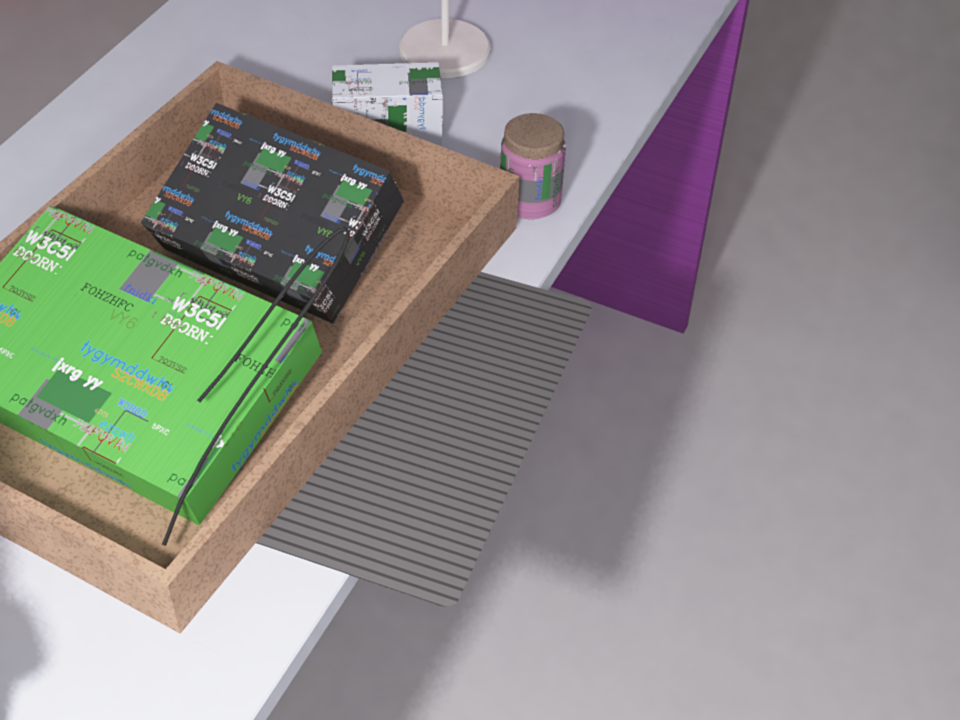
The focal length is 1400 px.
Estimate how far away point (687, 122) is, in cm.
210.1
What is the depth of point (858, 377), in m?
2.35
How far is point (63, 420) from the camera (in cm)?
127.8
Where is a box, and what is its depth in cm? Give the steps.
Location: (273, 210)
Opposite edges: (176, 165), (373, 252)
Span in pixels = sqrt((373 - 176)^2 + (252 - 165)^2) = 215 px
Real span: about 22.9 cm
Depth = focal length * real span / span in pixels = 1400 * 22.9 / 215 = 149.1 cm
